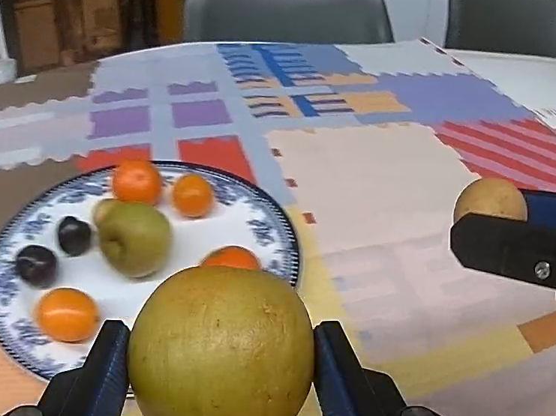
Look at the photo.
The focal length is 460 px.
Is the sign of range_to(the green fruit seen at (132, 234)) minus range_to(the large yellow-green fruit seen at (219, 362)) negative or positive?
Answer:
Positive.
Suppose a hand passes sideways just in front of the lens, blocking the green fruit seen at (132, 234) earlier than the large yellow-green fruit seen at (219, 362). From which side, right or left, did it enter?
Answer:
Left.
A laser rangefinder at the camera fires one pulse that strikes both the large yellow-green fruit seen at (219, 362) and the green fruit seen at (132, 234). Does the reflection off the large yellow-green fruit seen at (219, 362) come back later?
Answer:
No.
To put a marker next to the large yellow-green fruit seen at (219, 362) on the side nearest the green fruit seen at (132, 234), should it go on the left or right of the large yellow-green fruit seen at (219, 362) in the photo?
Answer:
Left.
